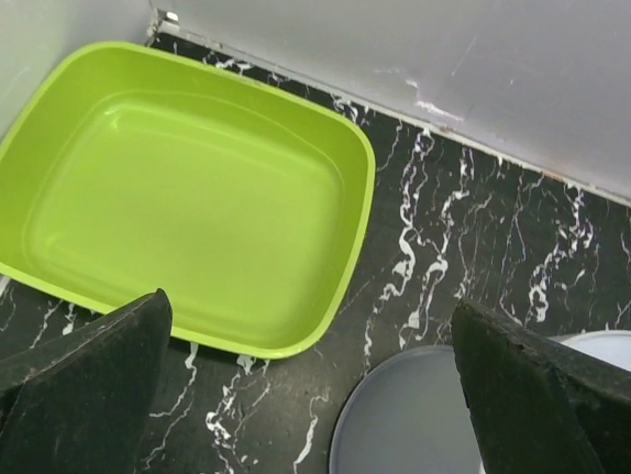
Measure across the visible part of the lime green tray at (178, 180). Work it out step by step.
Actual size ≈ 36.1 cm
Edges: (4, 139), (358, 255)
Apparent size = √((358 - 4)² + (255 - 139)²) = 373 px
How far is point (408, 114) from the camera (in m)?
0.631
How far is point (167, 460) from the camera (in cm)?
45.7
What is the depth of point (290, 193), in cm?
56.6
